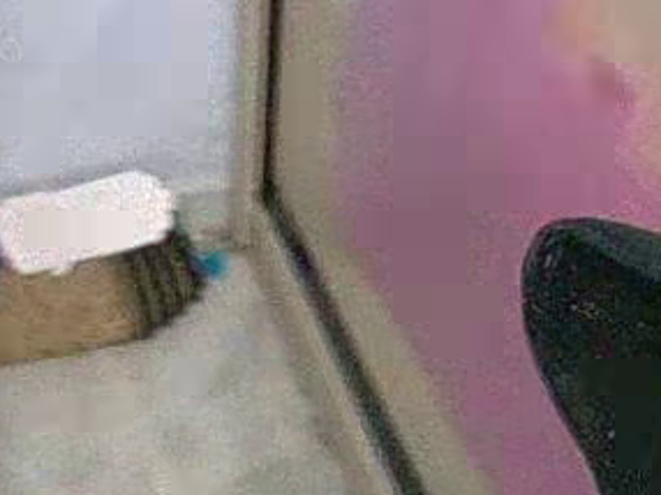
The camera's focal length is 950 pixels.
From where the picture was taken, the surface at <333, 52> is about 37 inches away.
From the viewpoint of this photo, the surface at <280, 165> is 47 inches away.
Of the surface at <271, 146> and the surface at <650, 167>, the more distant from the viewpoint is the surface at <271, 146>.
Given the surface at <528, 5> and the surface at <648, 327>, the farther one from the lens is the surface at <528, 5>.
